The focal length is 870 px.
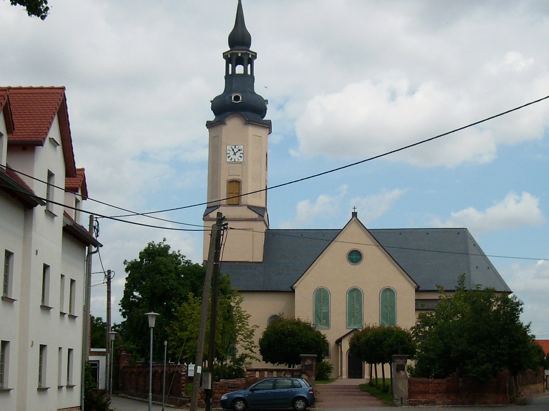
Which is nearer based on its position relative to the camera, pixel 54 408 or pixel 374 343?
pixel 54 408

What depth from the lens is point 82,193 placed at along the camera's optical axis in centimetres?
3112

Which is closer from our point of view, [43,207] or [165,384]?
[43,207]

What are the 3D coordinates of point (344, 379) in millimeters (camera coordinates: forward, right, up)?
(60220, 4902, -12099)

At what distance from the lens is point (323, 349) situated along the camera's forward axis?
2250 inches

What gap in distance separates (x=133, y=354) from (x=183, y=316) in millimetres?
12352

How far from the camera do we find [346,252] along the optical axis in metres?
64.5

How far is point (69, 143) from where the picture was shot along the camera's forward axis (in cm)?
2728

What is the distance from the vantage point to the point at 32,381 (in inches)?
945

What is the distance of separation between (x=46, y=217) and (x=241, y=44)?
43212 mm

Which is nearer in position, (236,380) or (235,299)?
(236,380)

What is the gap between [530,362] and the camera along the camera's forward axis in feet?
125

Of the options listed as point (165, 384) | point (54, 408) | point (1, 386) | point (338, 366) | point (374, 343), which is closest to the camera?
point (1, 386)

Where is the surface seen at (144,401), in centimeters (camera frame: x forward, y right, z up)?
(4653, -688, -1045)

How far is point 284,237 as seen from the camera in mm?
72065

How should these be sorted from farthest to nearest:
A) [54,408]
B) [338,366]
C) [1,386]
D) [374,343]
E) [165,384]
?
[338,366]
[374,343]
[165,384]
[54,408]
[1,386]

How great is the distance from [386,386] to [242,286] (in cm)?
2350

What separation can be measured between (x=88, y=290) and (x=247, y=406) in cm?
780

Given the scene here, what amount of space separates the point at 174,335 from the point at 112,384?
1016cm

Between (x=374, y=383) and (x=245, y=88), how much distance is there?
89.4 feet

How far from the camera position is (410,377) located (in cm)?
3928

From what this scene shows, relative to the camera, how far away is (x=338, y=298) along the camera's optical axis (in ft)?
209

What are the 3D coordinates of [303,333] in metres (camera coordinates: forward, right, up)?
(56.21, 1.87, -8.27)
